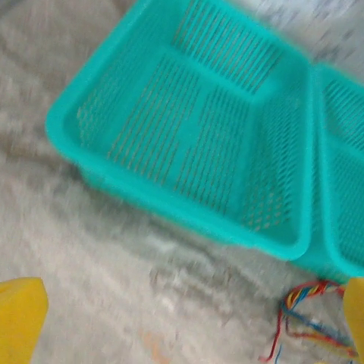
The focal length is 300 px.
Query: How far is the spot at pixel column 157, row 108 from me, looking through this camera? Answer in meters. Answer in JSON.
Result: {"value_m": 0.421}
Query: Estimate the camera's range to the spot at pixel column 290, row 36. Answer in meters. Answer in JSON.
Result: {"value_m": 0.494}
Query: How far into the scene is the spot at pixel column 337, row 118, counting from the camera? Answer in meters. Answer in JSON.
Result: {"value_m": 0.539}
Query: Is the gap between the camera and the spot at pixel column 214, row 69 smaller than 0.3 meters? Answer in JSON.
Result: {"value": false}
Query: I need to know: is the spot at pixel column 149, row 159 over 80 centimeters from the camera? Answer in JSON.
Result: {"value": false}
